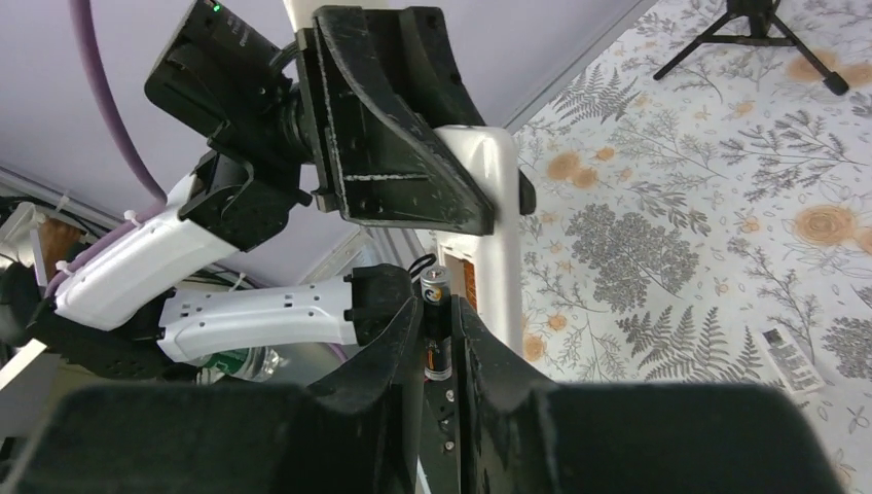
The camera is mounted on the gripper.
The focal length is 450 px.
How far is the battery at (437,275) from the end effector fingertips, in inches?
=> 0.6in away.
